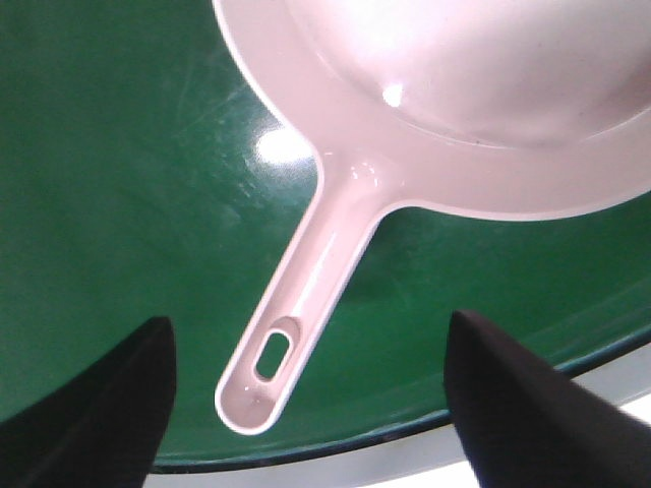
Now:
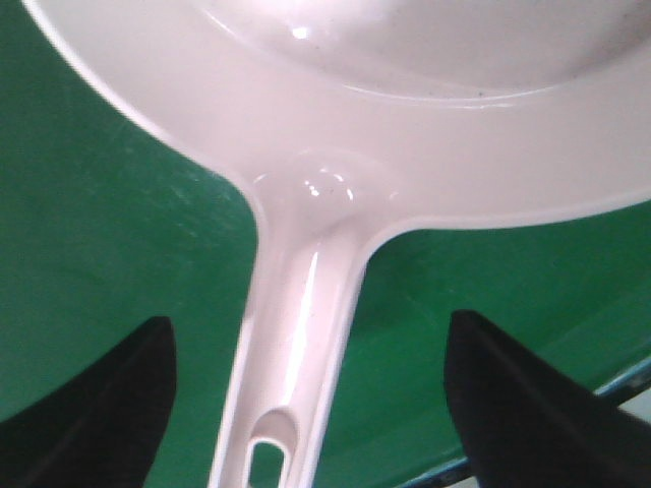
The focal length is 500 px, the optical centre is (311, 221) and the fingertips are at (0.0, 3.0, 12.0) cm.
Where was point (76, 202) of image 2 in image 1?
[167, 150]
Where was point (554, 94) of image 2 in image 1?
[522, 152]
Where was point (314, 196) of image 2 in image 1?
[354, 178]
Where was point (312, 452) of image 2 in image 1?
[305, 353]
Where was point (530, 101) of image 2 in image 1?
[506, 153]
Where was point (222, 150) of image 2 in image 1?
[307, 130]
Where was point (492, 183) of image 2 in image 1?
[469, 190]
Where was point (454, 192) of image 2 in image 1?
[444, 189]
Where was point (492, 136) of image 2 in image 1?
[476, 167]
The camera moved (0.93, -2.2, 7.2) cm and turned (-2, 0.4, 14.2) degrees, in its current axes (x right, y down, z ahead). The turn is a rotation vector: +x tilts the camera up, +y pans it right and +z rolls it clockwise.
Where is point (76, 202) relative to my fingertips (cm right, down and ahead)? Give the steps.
In image 1: (167, 150)
Lens distortion: small
With the camera's turn undone = (167, 150) rotated by (2, -0.4, -14.2) degrees = (147, 170)
Disparity in x = 147 - 76 = 71 px
Pixels from centre = 147 - 311 = -164 px
Depth = (focal length * move right - pixels from centre * move ahead) / disparity = (500 * 0.93 - (-164) * 7.2) / 71 = (465 - (-1180.8)) / 71 = 1645.8 / 71 = 23.2 cm
Right of the camera ~ -10.7 cm
Down from the camera ~ -0.8 cm
From the fingertips = (right, down, depth) - fingertips = (-10.7, -0.8, 23.2) - (0.0, 3.0, 12.0) = (-10.7, -3.8, 11.2) cm
Is that point where the fingertips would close? no
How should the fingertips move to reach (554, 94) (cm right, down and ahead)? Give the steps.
In image 1: (522, 152)
Lens distortion: small
With the camera's turn undone = (522, 152) rotated by (2, -0.4, -14.2) degrees = (494, 85)
Disparity in x = 494 - 554 = -60 px
Pixels from centre = 494 - 311 = 183 px
Depth = (focal length * move right - pixels from centre * move ahead) / disparity = (500 * 0.93 - 183 * 7.2) / (-60) = (465 - 1317.6) / (-60) = -852.6 / (-60) = 14.2 cm
Right of the camera = (x - centre x) * depth / focal length = (554 - 311) * 14.2 / 500 = 6.9 cm
Down from the camera = (y - centre y) * depth / focal length = (94 - 221) * 14.2 / 500 = -3.6 cm
From the fingertips = (right, down, depth) - fingertips = (6.9, -3.6, 14.2) - (0.0, 3.0, 12.0) = (6.9, -6.6, 2.2) cm
Is that point where the fingertips would close? no
